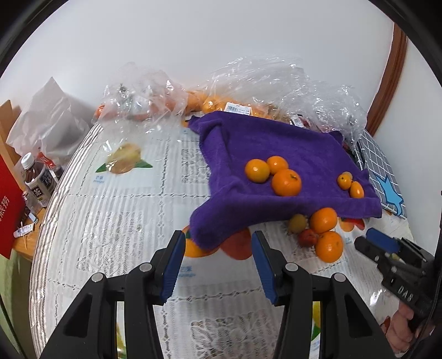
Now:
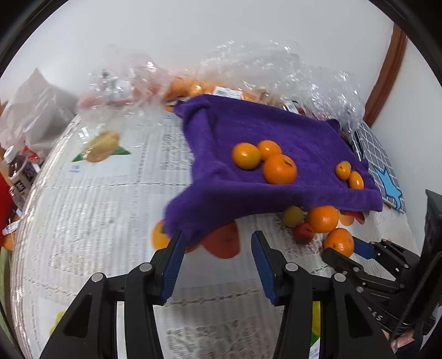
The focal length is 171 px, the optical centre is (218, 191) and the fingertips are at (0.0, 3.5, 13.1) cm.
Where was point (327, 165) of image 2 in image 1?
[329, 176]
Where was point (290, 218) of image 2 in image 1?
[295, 225]
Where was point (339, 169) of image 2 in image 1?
[341, 180]
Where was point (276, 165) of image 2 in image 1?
[284, 179]
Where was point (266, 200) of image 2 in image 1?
[275, 210]
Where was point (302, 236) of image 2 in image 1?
[305, 240]
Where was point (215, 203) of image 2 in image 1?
[233, 213]
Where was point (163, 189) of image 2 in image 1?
[185, 200]
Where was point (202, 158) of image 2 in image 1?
[219, 173]
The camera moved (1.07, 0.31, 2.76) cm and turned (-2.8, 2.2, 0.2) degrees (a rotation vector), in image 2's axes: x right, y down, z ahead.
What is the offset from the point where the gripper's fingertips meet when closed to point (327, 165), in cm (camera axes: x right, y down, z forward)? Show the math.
Same point in image 1: (329, 176)
Lens distortion: too large to triangulate
Estimated depth ≈ 27.0 cm
Right of the camera ≈ 20.6 cm
Down from the camera ≈ -5.0 cm
Offset = (right, down, depth) − fingertips = (20.6, -5.0, 27.0) − (0.0, 3.5, 13.1) = (20.6, -8.5, 13.9) cm
Is that point where the fingertips would close? no
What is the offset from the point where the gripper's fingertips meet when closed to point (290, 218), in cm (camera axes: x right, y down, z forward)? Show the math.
Same point in image 1: (295, 225)
Lens distortion: small
Corrected for the turn = (295, 225) rotated by (2.8, -2.2, -0.2) degrees = (287, 216)
Disparity in x = 287 − 290 = -3 px, too small to triangulate
Estimated depth ≈ 16.7 cm
Right of the camera ≈ 7.6 cm
Down from the camera ≈ 2.9 cm
Offset = (right, down, depth) − fingertips = (7.6, 2.9, 16.7) − (0.0, 3.5, 13.1) = (7.6, -0.6, 3.6) cm
Is that point where the fingertips would close? no
